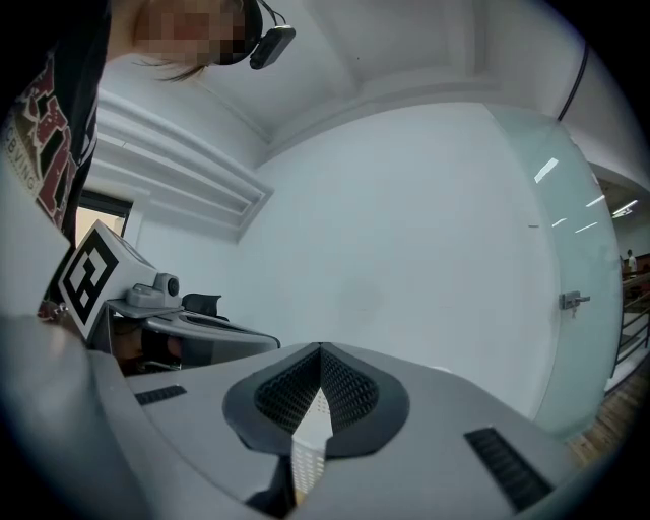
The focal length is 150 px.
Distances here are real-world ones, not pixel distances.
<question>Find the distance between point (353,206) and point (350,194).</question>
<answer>9.3 centimetres.</answer>
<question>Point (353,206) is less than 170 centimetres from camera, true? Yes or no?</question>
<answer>Yes.</answer>
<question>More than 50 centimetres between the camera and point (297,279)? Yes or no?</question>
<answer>Yes.</answer>
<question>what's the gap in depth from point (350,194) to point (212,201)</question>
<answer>30.4 centimetres.</answer>
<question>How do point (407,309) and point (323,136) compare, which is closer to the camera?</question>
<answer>Point (407,309).</answer>
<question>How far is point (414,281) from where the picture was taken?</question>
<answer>69.1 centimetres.</answer>
